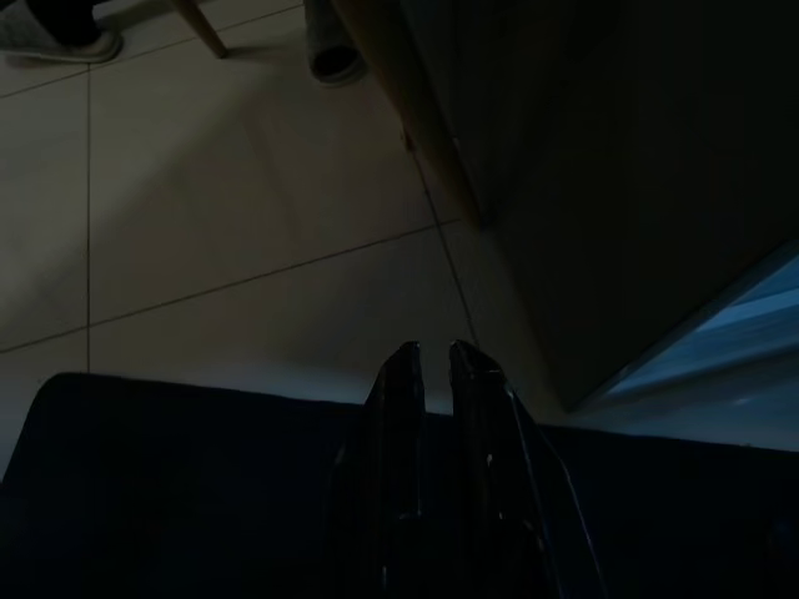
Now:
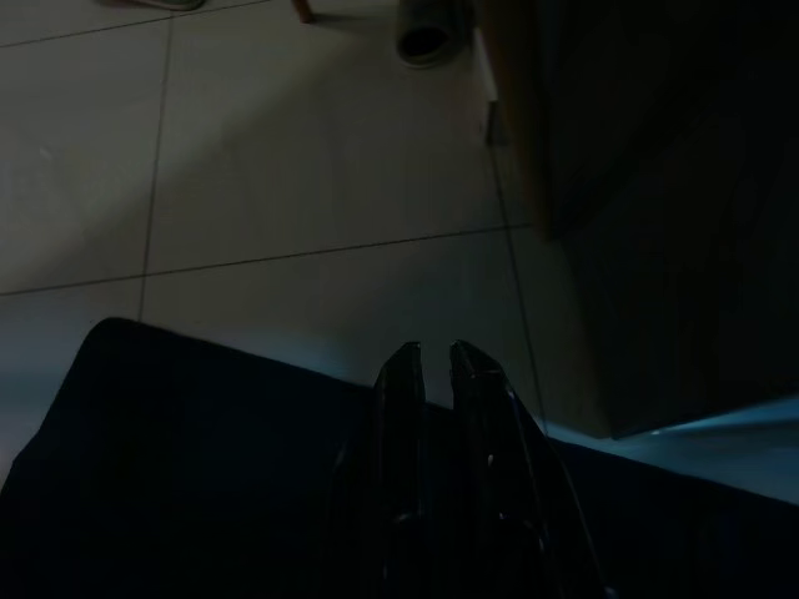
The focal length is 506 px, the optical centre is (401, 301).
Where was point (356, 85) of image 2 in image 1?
[277, 111]
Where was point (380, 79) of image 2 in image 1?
[299, 101]
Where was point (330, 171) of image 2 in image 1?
[261, 197]
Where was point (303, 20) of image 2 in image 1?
[218, 56]
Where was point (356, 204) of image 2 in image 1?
[290, 224]
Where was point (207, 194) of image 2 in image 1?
[143, 236]
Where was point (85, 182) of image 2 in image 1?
[19, 243]
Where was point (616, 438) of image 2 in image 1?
[567, 411]
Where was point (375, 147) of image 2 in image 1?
[302, 168]
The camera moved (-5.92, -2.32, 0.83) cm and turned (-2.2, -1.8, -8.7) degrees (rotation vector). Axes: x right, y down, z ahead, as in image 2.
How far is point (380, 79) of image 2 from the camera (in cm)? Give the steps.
Same point in image 1: (299, 101)
Lens distortion: small
Without the rotation = (299, 101) rotated by (2.2, 1.8, 8.7) degrees = (347, 67)
Parallax in x = 347 − 380 = -33 px
Pixels from centre = 347 − 401 = -54 px
Depth = (focal length × move right − pixels from centre × move ahead) / parallax = (506 × (-5.92) − (-54) × 0.83) / (-33) = (-2995.52 − (-44.82)) / (-33) = -2950.7 / (-33) = 89.4 cm
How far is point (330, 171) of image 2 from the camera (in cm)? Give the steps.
Same point in image 1: (261, 197)
Lens distortion: small
Without the rotation = (261, 197) rotated by (2.2, 1.8, 8.7) degrees = (295, 159)
Parallax in x = 295 − 330 = -35 px
Pixels from centre = 295 − 401 = -106 px
Depth = (focal length × move right − pixels from centre × move ahead) / parallax = (506 × (-5.92) − (-106) × 0.83) / (-35) = (-2995.52 − (-87.98)) / (-35) = -2907.54 / (-35) = 83.1 cm
